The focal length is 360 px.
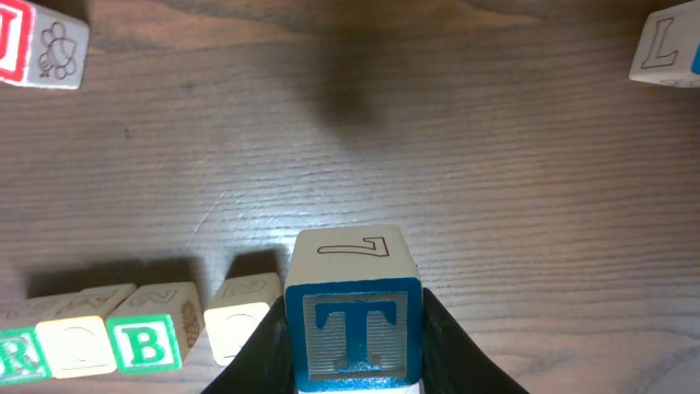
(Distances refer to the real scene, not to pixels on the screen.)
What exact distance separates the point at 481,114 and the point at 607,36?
0.07 m

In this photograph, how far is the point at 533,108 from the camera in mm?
171

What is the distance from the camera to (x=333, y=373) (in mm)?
83

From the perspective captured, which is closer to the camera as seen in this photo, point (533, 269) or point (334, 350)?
point (334, 350)

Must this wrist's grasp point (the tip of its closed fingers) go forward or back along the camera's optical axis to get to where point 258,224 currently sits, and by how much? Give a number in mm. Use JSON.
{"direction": "forward", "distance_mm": 86}

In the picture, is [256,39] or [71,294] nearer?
[256,39]

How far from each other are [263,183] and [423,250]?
0.09 m

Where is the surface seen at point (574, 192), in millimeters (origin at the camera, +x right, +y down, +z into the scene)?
(117, -2, 181)

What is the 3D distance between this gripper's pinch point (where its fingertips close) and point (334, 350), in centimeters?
1.3

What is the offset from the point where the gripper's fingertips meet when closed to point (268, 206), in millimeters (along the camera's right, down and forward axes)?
(-39, -30, 84)

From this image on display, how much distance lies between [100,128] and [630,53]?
254 mm

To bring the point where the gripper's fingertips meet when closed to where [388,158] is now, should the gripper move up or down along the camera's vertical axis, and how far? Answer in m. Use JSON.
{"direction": "up", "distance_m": 0.053}

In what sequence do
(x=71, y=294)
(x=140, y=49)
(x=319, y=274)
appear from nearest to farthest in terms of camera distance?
(x=319, y=274)
(x=140, y=49)
(x=71, y=294)

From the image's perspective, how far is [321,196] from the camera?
0.584 ft

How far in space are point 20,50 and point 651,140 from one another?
0.28 metres

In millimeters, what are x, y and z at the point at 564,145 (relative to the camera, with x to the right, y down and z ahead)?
(109, -25, 175)

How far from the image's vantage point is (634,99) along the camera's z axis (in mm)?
171

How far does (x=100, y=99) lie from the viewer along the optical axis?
164 mm

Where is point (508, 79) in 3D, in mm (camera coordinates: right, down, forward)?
(76, -55, 167)

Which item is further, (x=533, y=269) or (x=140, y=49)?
(x=533, y=269)

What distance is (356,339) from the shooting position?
81 mm

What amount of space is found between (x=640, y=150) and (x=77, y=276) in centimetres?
29.7

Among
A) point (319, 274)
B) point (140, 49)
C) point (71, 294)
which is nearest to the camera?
point (319, 274)

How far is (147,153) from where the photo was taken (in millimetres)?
170

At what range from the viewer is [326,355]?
82mm

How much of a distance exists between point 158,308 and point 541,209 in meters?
0.19

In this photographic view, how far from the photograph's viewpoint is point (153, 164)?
6.76 inches
